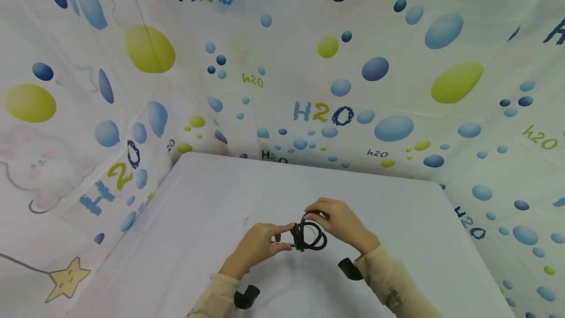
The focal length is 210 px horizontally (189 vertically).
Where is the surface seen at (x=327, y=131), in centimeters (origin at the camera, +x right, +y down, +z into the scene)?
(14.0, -10.8, 76.8)

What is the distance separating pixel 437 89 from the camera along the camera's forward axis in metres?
0.604

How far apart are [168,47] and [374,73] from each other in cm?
56.1

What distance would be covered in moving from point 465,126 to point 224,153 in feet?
2.795

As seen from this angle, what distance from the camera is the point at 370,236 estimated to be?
1.195ft

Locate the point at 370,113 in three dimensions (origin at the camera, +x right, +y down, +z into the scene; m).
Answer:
(0.269, -0.162, 0.691)

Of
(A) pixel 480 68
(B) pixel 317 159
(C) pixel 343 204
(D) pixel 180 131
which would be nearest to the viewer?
(C) pixel 343 204

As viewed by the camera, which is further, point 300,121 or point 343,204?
point 300,121

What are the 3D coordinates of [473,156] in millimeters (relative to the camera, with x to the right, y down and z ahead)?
(626, -7, 717)

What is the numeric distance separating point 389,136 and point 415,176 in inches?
11.34

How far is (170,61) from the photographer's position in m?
0.594

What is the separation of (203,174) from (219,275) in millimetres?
418

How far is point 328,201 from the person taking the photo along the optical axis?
0.399 meters

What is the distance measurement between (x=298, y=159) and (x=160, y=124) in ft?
1.706

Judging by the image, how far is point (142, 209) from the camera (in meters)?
0.600

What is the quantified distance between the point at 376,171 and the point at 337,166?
18.0 centimetres

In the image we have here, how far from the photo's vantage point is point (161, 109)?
0.683 meters

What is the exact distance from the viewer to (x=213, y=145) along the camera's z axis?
2.712 feet

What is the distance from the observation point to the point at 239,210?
0.609 meters

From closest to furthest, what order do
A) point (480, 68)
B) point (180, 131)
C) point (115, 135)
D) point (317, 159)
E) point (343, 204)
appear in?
point (343, 204) < point (115, 135) < point (480, 68) < point (180, 131) < point (317, 159)

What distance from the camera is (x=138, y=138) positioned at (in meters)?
0.550

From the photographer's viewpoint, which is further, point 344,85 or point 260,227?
point 344,85

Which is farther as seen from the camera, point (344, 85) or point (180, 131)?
point (180, 131)
